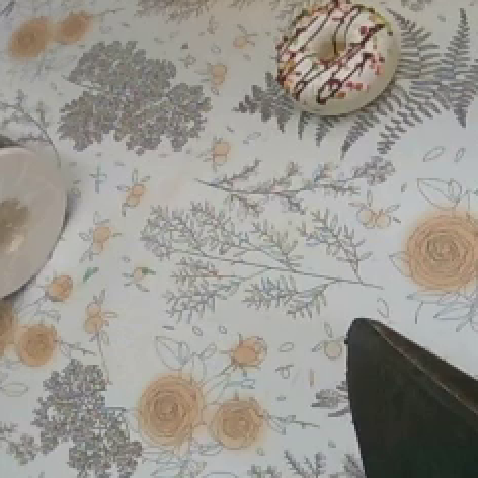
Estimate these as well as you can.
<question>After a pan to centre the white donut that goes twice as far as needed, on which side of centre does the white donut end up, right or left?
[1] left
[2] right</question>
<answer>[1] left</answer>
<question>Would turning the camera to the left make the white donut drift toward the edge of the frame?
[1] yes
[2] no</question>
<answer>[1] yes</answer>
